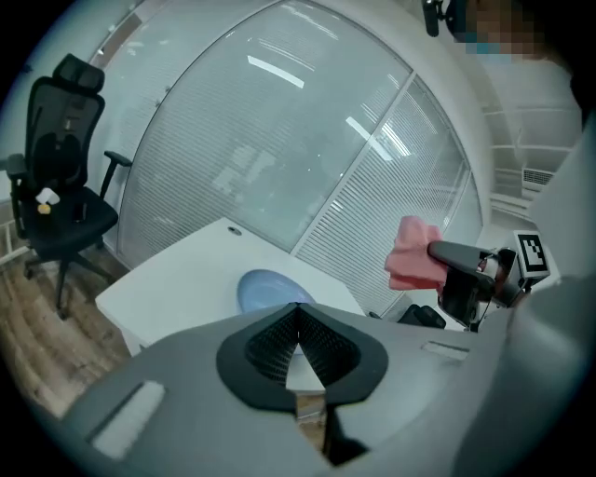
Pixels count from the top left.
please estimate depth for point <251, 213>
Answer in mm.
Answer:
677
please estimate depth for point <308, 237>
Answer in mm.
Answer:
754
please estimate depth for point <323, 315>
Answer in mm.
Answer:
85
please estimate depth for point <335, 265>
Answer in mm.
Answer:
834
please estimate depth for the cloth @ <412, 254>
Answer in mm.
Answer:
174
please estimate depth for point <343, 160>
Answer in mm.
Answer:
665
